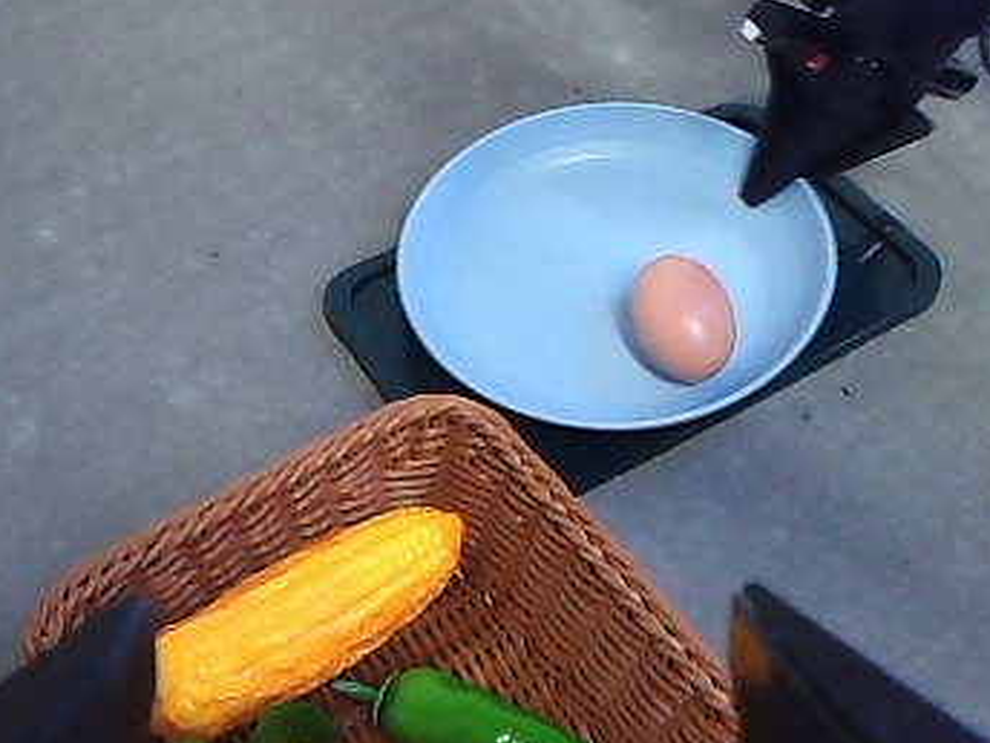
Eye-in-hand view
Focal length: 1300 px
1. Quick check: width of the egg at pixel 686,326? Report lengths in cm. Round it.
The egg at pixel 686,326: about 5 centimetres.
2. How far is the green pepper at pixel 456,727 to the egg at pixel 686,326? Report lengths in cm. Round it.
Estimated: 22 centimetres.
3. Along the viewing direction, how far away is the green pepper at pixel 456,727? Report lengths in cm. Round it.
45 centimetres or so.
